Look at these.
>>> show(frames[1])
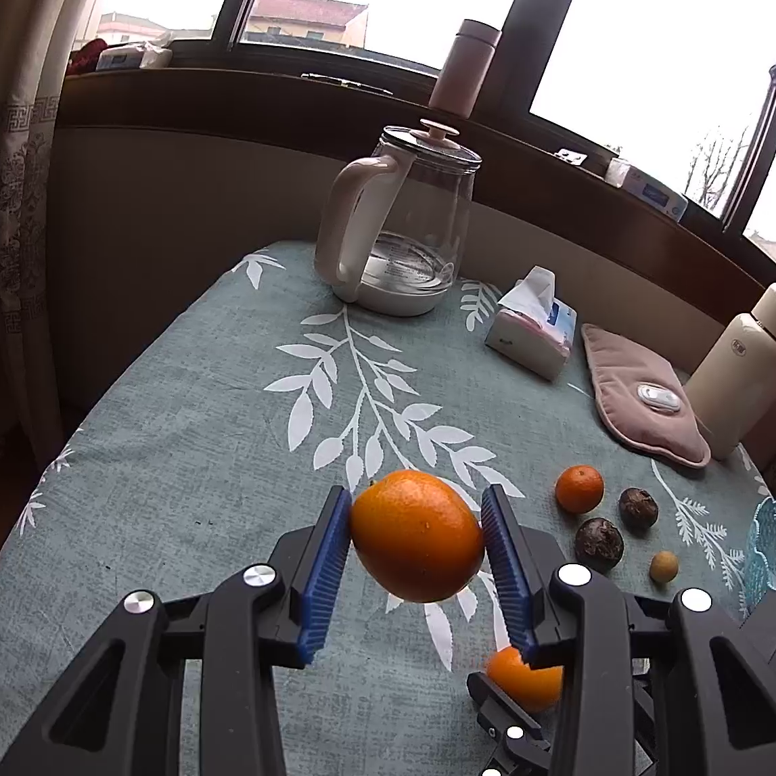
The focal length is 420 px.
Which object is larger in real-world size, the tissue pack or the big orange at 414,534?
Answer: The tissue pack
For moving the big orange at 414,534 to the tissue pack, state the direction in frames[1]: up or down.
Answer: Up
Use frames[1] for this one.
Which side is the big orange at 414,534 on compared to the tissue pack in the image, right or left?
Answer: Left
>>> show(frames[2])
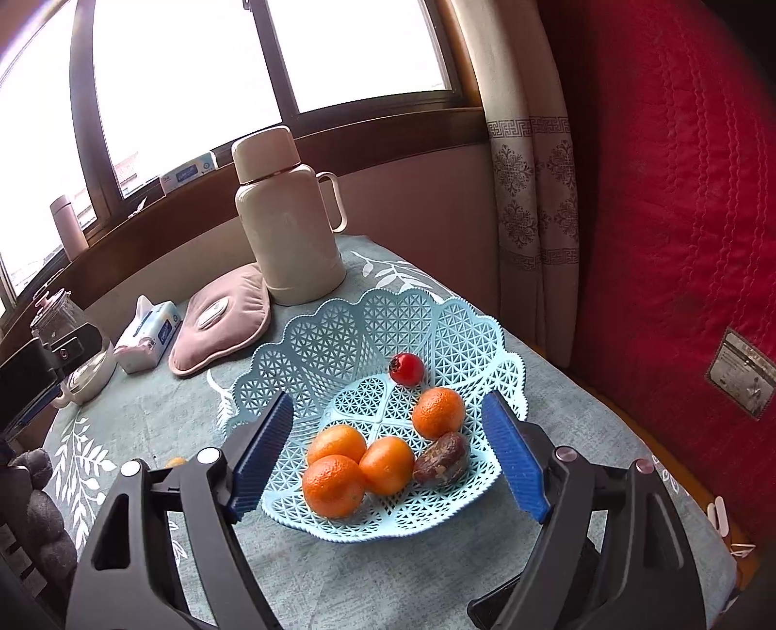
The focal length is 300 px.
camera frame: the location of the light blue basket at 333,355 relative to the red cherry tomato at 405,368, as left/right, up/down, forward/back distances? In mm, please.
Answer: Left 66 mm / up 6 mm / forward 38 mm
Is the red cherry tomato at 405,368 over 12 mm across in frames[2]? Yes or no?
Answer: Yes
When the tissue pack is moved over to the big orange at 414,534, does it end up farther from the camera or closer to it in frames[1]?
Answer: Closer
